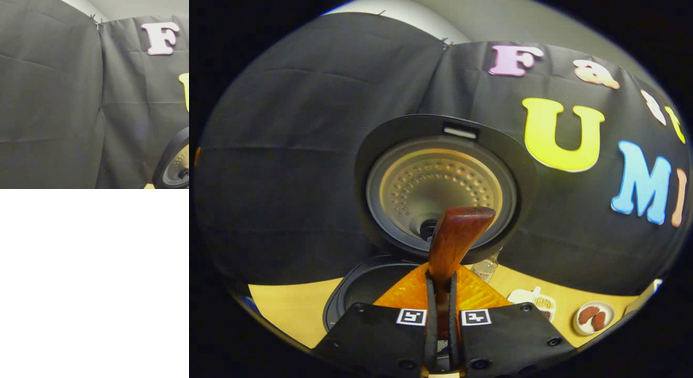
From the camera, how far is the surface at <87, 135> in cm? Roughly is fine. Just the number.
90
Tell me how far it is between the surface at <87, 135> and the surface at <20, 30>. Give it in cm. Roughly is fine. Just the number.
78
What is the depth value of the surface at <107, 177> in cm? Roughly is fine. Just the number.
89
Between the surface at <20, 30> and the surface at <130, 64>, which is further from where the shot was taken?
surface at <130, 64>
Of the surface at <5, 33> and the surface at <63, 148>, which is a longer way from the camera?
surface at <63, 148>
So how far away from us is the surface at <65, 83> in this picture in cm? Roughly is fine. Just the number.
84
